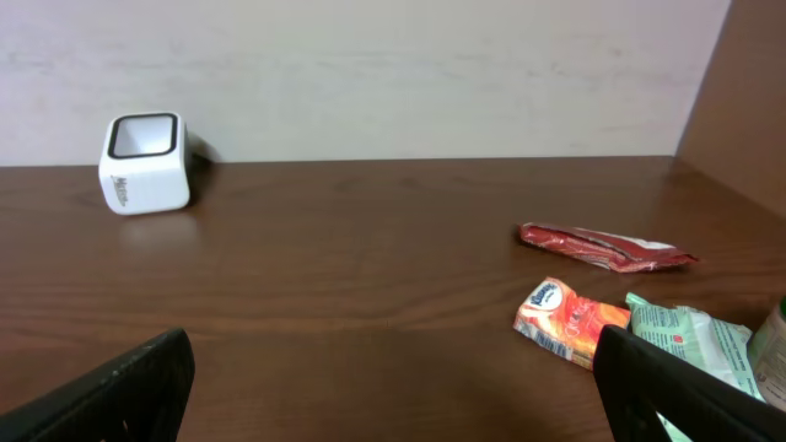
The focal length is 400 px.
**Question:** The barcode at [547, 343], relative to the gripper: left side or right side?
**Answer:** Right

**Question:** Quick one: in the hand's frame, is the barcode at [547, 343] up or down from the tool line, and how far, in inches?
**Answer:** 5.6 inches down

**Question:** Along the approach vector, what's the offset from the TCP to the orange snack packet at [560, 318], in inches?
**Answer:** Approx. 6.9 inches

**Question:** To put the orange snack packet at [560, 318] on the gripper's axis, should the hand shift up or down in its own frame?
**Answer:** Down

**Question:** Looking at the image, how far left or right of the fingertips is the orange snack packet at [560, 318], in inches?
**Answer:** 5.2 inches right

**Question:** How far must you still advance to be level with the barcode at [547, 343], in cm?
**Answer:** Approx. 16.9 centimeters

